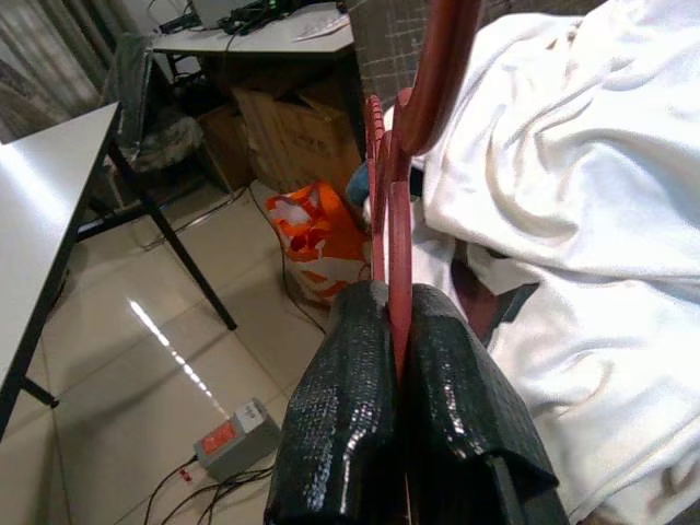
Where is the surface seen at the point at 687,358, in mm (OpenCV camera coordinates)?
(126, 36, 164)

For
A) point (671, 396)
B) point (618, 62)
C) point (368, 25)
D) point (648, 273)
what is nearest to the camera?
point (671, 396)

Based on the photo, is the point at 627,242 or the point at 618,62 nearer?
the point at 627,242

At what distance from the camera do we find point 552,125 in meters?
0.238

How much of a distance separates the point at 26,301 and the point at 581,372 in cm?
47.1

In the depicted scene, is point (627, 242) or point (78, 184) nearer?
point (627, 242)

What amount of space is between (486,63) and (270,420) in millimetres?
891

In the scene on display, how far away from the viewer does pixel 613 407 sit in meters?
0.162

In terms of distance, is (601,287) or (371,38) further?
(371,38)

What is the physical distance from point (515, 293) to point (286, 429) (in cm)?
18.0

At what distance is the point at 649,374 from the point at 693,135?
0.110 metres

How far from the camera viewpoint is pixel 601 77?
0.818 ft

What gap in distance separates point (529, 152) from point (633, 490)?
0.162 metres

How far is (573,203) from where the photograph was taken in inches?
8.25

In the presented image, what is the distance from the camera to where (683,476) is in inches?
5.97

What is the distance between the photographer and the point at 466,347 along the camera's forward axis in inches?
2.69

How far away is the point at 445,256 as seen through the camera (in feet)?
0.854

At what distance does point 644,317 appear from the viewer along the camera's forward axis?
177 mm

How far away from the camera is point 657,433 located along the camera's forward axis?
0.153 m

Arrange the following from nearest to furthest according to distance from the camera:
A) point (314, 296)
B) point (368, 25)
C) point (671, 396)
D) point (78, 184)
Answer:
point (671, 396)
point (368, 25)
point (78, 184)
point (314, 296)

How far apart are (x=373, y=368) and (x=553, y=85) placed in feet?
0.795

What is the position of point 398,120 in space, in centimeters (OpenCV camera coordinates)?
(0.8, -2.4, 7.5)

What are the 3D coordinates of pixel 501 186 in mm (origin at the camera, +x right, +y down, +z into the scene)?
(81, -41, 236)
